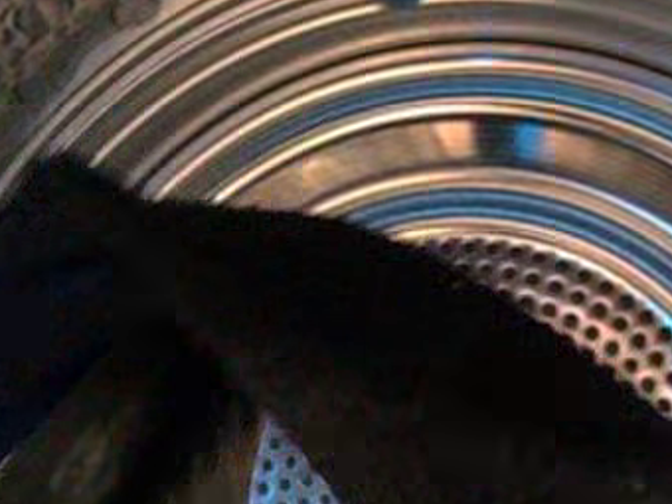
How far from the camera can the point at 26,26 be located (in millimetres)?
365

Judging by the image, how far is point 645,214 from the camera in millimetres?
391

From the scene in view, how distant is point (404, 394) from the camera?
6.5 centimetres

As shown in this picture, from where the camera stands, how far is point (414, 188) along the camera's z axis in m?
0.430

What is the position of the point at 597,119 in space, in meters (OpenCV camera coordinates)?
(0.129, -0.065, 0.388)

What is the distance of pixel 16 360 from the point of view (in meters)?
0.084

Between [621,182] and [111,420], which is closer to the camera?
[111,420]

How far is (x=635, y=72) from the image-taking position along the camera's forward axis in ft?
1.214

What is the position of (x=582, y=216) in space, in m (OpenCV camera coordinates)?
(0.128, -0.019, 0.406)

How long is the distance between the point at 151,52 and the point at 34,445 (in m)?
0.356

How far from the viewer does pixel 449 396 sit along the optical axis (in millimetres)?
64

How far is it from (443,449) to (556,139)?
361mm

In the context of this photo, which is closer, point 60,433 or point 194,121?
point 60,433

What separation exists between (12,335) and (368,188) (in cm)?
35.8

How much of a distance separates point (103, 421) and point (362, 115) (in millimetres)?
367

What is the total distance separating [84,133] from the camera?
409 millimetres

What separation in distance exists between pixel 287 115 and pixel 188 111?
49 millimetres

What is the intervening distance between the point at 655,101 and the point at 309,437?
351 millimetres

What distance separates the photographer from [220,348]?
74 mm

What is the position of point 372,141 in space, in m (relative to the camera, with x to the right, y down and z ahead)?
(0.020, -0.058, 0.427)

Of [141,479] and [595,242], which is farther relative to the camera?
[595,242]
